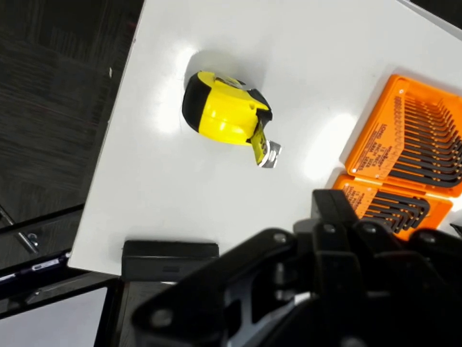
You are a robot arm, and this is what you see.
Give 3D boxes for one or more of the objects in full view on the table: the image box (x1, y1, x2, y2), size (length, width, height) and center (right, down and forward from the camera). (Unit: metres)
- yellow tape measure: [182, 71, 281, 168], [0.081, 0.048, 0.115], [-0.002, -0.060, 0.333] m

